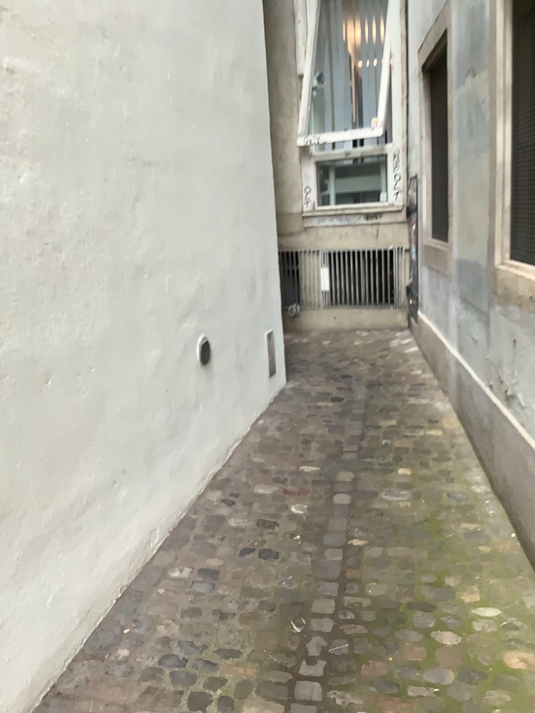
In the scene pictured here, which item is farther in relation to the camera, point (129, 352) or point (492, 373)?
point (492, 373)

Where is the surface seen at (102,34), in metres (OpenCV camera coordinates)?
(-0.61, -1.19, 2.35)

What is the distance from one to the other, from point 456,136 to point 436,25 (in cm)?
115

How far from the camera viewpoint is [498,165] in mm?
2773

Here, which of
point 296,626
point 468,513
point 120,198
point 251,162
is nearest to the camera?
point 296,626

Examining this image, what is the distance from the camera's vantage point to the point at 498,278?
2.72m

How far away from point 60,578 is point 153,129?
1832mm

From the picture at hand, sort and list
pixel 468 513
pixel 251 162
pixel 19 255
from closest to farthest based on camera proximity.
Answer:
pixel 19 255 < pixel 468 513 < pixel 251 162

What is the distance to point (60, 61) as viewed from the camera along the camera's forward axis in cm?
212

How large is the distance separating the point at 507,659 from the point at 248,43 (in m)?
3.64

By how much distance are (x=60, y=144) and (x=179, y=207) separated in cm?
92

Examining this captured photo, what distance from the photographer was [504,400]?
279cm

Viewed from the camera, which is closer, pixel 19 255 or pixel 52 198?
pixel 19 255

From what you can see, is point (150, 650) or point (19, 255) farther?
point (150, 650)

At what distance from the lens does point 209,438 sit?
11.0ft

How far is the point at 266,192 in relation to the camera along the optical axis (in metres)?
4.38

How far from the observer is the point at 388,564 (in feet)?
8.40

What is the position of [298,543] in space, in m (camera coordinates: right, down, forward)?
(0.13, 0.80, 2.74)

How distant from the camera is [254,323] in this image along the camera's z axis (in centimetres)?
410

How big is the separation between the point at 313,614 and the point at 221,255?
1.97 metres

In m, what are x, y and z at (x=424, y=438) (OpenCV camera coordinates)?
(0.88, 0.47, 3.61)

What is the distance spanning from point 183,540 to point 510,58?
2.43 m

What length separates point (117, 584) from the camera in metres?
2.48
